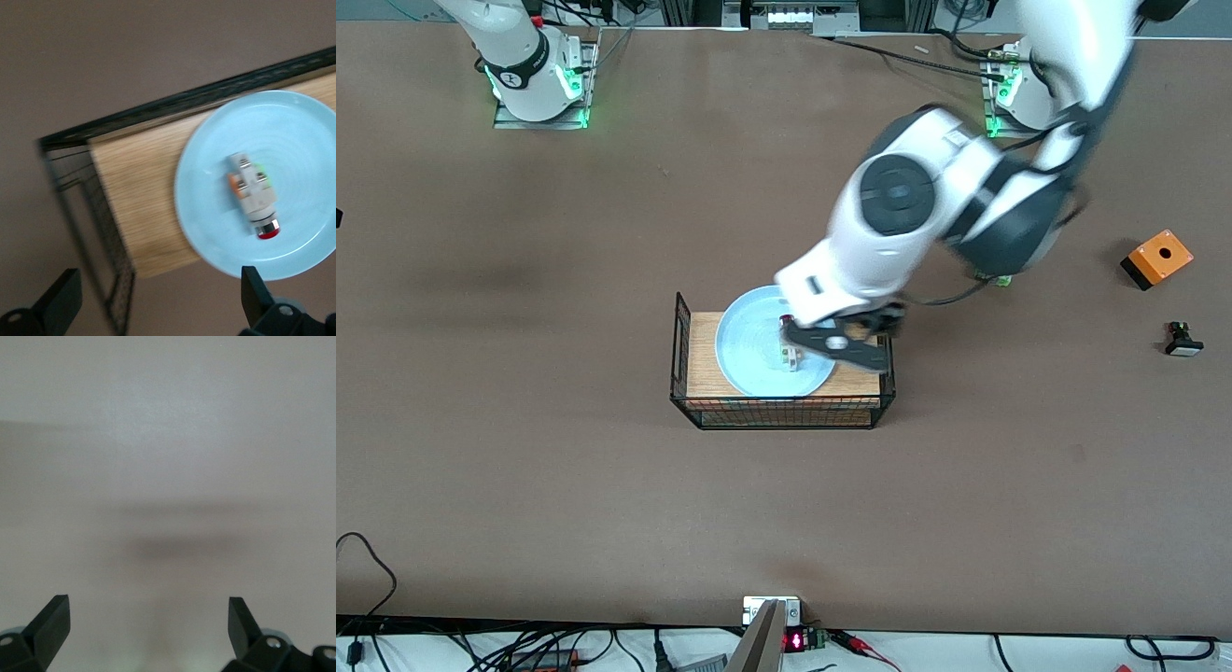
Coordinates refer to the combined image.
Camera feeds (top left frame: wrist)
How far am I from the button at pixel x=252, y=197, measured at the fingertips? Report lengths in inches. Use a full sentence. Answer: The separation between the fingertips and the button at pixel x=252, y=197 measures 4.8 in.
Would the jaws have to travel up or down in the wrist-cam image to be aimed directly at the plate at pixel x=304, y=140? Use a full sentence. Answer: For the jaws to point directly at the plate at pixel x=304, y=140, the camera frame direction is up.
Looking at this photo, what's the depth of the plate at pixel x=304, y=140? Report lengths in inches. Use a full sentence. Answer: In this image, the depth of the plate at pixel x=304, y=140 is roughly 10.4 in.
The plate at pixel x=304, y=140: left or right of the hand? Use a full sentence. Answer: Compared with the jaws, the plate at pixel x=304, y=140 is off to the right.
